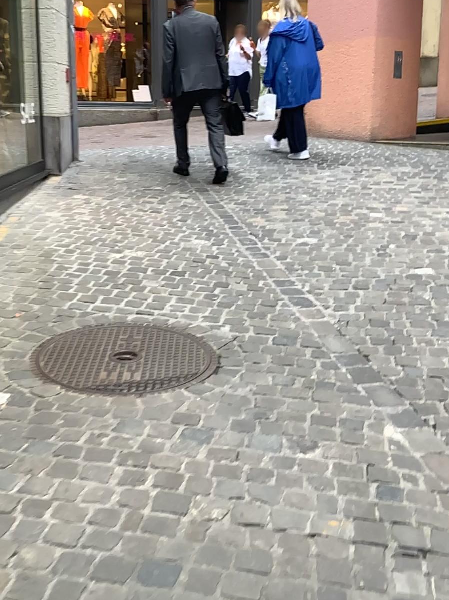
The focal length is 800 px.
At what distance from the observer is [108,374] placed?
10.2 feet

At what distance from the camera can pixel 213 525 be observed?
7.21ft

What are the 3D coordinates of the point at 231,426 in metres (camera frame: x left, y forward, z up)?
(-0.03, 2.75, -0.43)

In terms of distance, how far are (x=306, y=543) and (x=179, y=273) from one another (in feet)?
7.82

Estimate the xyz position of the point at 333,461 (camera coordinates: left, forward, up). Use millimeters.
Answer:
(-343, 2558, -506)

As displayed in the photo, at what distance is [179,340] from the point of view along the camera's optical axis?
3468 mm

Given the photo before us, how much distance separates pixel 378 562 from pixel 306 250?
2.92 metres

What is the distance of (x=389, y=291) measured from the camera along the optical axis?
415 centimetres

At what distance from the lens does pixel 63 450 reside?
2537 mm

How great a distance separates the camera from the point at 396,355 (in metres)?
3.38

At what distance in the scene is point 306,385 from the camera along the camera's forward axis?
3.09 m

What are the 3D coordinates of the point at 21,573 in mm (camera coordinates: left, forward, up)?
(486, 1957, -654)

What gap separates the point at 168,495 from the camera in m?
2.32

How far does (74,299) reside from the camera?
3.90 meters
